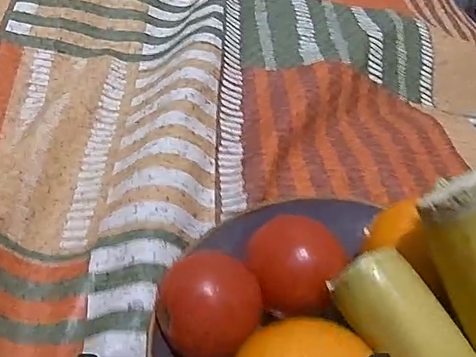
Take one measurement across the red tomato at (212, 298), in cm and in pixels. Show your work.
Physical span ≈ 4.4 cm
Edge pixels: (172, 347), (242, 263)
Apparent span = sqrt((242 - 172)^2 + (347 - 263)^2) = 109 px
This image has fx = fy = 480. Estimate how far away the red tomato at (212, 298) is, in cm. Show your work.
Distance from the camera = focal length * physical span / apparent span = 480 * 4.4 / 109 = 19.4 cm
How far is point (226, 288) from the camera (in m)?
0.189
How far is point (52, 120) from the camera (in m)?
0.287
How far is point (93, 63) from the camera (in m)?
0.341
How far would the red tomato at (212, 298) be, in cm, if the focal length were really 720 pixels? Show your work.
Distance from the camera = focal length * physical span / apparent span = 720 * 4.4 / 109 = 29.1 cm
